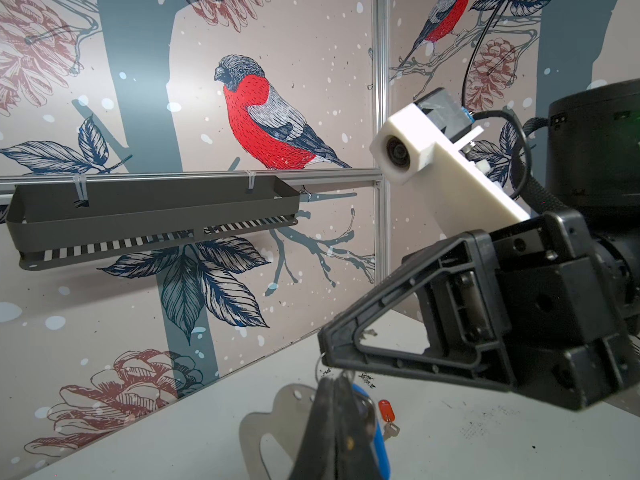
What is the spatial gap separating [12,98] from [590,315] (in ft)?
2.23

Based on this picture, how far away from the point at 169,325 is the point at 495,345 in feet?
2.06

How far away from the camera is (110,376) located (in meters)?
0.54

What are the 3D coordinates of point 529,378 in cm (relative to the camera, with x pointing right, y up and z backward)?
(8.4, -5.2, -10.5)

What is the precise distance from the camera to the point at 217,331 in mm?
652

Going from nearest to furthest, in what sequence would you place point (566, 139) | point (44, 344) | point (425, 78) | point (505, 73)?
point (566, 139) → point (44, 344) → point (505, 73) → point (425, 78)

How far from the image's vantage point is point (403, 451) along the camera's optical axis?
0.43 metres

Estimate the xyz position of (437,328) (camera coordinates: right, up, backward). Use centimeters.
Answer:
(6.0, -4.1, -13.4)

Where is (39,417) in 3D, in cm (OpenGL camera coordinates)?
(-46.9, -27.9, -48.2)

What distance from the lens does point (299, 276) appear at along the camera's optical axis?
776 millimetres

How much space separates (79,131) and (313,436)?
1.987 ft

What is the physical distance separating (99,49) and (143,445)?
633 millimetres

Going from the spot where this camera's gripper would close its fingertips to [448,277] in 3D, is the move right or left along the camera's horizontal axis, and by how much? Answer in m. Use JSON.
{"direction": "right", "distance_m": 0.057}

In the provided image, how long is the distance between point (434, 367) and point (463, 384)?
0.53 inches

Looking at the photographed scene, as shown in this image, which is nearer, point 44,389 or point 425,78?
point 44,389

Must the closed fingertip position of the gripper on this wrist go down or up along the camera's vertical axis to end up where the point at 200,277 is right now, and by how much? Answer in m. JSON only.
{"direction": "down", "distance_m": 0.028}

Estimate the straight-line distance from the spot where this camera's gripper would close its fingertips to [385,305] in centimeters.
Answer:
4.3

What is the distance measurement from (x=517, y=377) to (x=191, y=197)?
1.815 ft

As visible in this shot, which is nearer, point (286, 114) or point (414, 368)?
point (414, 368)

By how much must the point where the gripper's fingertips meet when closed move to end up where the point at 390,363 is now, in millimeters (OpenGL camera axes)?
(28, -2, -24)

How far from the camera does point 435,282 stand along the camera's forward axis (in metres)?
0.13

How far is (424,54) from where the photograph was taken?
703 millimetres

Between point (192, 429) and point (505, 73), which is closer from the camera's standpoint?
point (192, 429)

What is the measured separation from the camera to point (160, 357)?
1.916 ft

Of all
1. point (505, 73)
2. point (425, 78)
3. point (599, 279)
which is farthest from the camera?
point (425, 78)

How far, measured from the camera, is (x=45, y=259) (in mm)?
357

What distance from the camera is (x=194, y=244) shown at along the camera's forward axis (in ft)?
1.98
